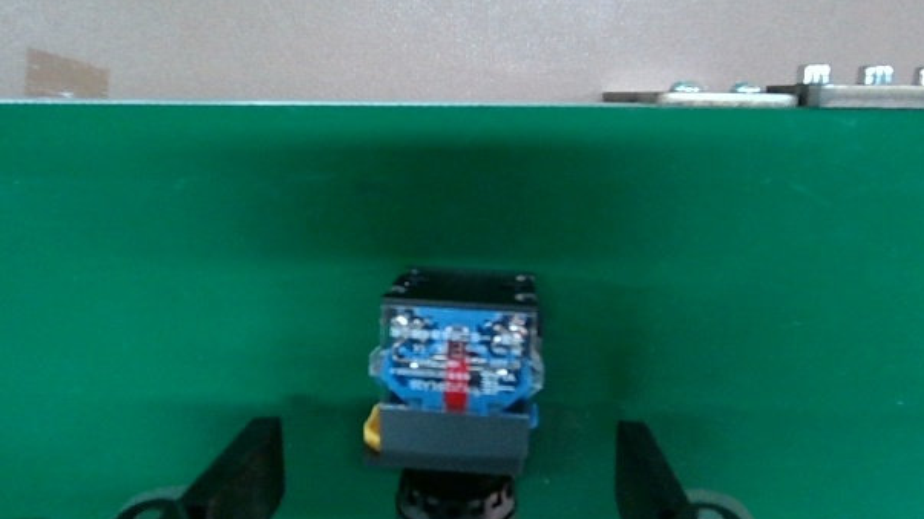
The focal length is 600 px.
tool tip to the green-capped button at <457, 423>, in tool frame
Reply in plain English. My fingers reach the green-capped button at <457, 423> once I move 0.1 inches to the right, 0.9 inches up and 1.5 inches back.
